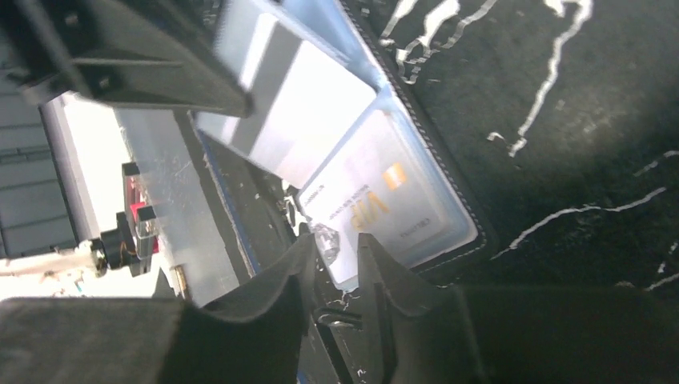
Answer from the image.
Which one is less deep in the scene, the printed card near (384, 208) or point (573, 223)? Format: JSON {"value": "point (573, 223)"}
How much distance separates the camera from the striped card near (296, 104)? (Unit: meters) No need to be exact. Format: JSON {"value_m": 0.16}
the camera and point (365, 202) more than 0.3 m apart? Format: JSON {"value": false}
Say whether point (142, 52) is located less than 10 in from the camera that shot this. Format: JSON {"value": true}
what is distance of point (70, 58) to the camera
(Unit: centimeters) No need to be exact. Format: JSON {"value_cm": 15}
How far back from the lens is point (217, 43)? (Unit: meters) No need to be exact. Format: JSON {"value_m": 0.15}
